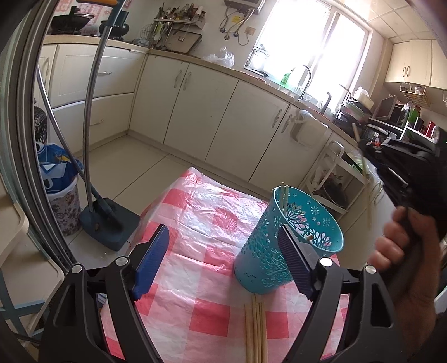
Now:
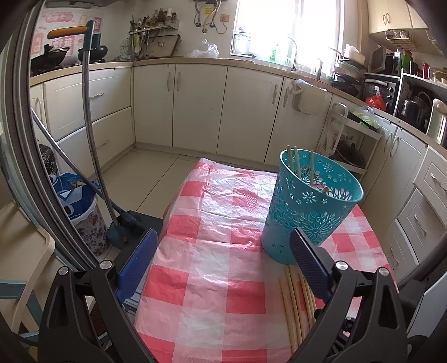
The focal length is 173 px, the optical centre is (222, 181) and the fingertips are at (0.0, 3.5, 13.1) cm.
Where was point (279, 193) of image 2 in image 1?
[263, 227]
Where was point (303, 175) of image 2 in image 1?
[289, 212]
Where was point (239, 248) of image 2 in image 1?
[211, 268]
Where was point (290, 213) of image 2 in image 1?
[270, 250]
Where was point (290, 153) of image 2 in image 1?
[282, 191]
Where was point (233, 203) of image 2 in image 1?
[213, 221]
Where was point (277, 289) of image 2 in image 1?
[241, 315]
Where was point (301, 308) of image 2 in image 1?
[261, 336]
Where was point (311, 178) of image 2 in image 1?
[296, 216]
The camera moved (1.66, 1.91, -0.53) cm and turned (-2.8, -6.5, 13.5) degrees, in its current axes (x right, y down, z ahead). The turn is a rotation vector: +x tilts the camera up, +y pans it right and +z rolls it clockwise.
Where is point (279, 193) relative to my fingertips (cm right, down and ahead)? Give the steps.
In image 1: (263, 227)
Lens distortion: small
Without the rotation = (263, 227) rotated by (2.8, 6.5, -13.5) degrees = (293, 206)
Disparity in x = 293 − 279 = 14 px
Pixels from centre = 293 − 222 = 71 px
Depth = (focal length × move right − pixels from centre × move ahead) / disparity = (173 × 1.66 − 71 × (-0.53)) / 14 = (287.18 − (-37.63)) / 14 = 324.81 / 14 = 23.2 cm
Right of the camera ≈ 8.0 cm
Down from the camera ≈ 1.6 cm
Offset = (right, down, depth) − fingertips = (8.0, 1.6, 23.2) − (0.0, 3.5, 13.1) = (8.0, -1.9, 10.1) cm
Between the fingers? no
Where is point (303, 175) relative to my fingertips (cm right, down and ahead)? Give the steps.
In image 1: (289, 212)
Lens distortion: too large to triangulate
Depth ≈ 27.2 cm
Right of the camera ≈ 13.9 cm
Down from the camera ≈ -1.0 cm
Offset = (right, down, depth) − fingertips = (13.9, -1.0, 27.2) − (0.0, 3.5, 13.1) = (13.9, -4.5, 14.1) cm
Between the fingers? no
